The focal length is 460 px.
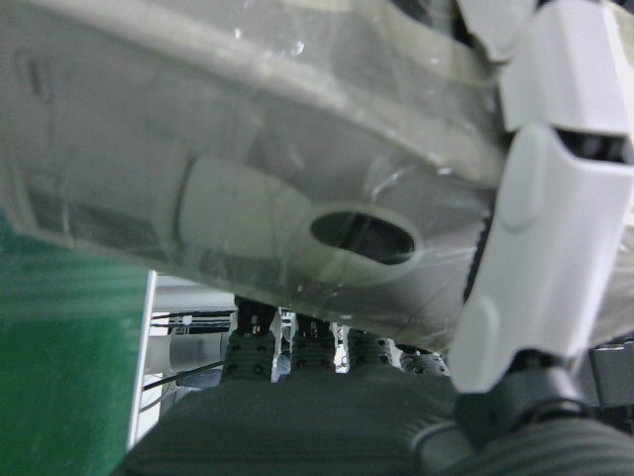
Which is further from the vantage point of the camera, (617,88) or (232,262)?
(232,262)

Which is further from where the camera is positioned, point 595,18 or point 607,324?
point 607,324

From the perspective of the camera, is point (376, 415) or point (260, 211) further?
point (260, 211)

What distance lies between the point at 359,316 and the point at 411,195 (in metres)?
0.053

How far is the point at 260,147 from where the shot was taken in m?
0.095

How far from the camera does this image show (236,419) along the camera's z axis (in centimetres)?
8.6

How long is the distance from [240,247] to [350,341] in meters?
0.062

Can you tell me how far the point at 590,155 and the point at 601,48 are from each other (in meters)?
0.018

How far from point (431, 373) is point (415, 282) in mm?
42

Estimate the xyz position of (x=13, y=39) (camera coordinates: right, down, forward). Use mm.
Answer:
(-56, -37, 83)

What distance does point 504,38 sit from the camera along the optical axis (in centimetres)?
8.0

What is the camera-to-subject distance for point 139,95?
89 mm

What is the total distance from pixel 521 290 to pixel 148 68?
76mm

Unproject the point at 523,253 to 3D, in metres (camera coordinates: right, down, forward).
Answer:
(0.033, 0.002, 0.074)

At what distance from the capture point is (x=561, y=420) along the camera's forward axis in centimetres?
6.8

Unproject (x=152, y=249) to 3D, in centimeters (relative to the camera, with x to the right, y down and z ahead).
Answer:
(-4.6, 0.2, 12.8)

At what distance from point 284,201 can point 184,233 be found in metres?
0.032

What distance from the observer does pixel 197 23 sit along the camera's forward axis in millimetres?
83

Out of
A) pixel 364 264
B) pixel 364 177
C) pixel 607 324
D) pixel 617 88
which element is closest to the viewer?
pixel 617 88

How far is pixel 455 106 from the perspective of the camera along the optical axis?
3.55 inches

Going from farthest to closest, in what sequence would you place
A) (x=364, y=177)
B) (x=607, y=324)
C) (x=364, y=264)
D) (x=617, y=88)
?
1. (x=607, y=324)
2. (x=364, y=264)
3. (x=364, y=177)
4. (x=617, y=88)

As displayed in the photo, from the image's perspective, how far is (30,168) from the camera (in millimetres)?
109

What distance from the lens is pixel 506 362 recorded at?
0.244 feet
